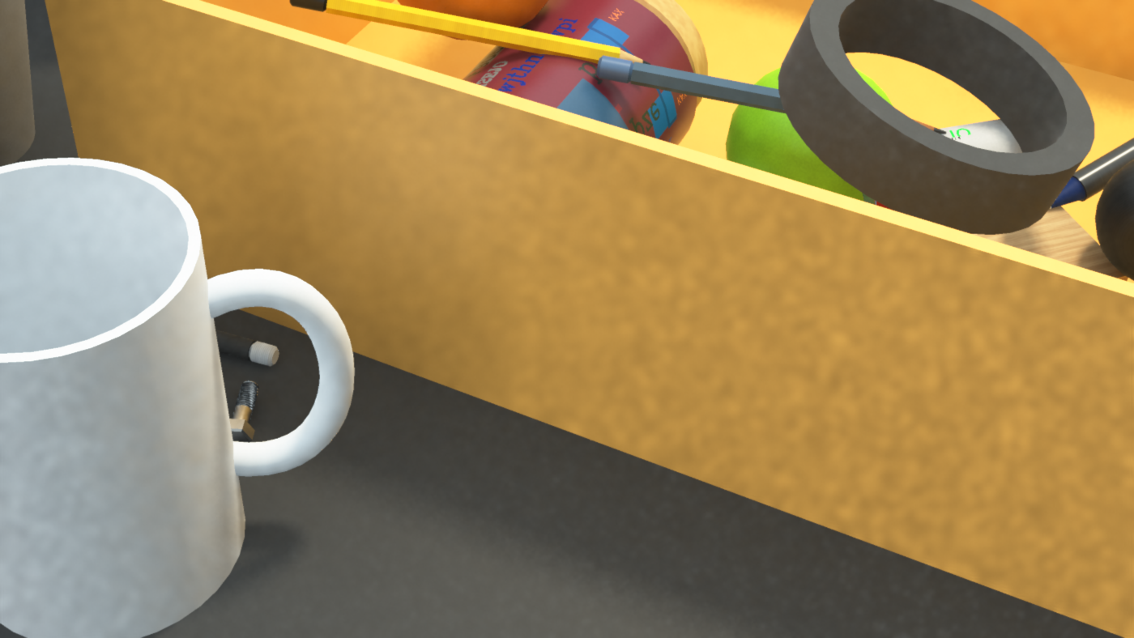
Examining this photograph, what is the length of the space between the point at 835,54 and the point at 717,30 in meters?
0.234

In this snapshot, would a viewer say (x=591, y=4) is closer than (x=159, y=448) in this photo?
No

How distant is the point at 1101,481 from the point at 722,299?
0.114 metres

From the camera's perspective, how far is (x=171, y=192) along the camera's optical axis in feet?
1.402

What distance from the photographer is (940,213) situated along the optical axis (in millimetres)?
465

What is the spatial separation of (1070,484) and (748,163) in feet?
0.584

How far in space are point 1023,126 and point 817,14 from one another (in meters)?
0.083

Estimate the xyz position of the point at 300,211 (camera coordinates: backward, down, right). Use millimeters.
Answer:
(-514, -34, -86)

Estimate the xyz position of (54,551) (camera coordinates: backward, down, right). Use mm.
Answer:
(-423, 62, -136)

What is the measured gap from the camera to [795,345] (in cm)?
45.4

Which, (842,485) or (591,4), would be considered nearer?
(842,485)

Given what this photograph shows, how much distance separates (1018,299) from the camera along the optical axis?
1.344ft

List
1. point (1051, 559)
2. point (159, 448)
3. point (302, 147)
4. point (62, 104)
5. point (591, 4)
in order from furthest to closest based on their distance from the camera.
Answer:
point (62, 104) > point (591, 4) > point (302, 147) > point (1051, 559) > point (159, 448)

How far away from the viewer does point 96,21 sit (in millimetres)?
502

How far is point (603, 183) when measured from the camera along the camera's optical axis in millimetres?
449

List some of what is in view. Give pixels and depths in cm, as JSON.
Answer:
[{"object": "mug", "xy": [127, 401], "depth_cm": 39.9}, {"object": "pencil", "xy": [466, 28], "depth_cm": 53.1}]

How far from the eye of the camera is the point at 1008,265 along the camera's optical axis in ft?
1.328

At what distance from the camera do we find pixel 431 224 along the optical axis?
490 millimetres
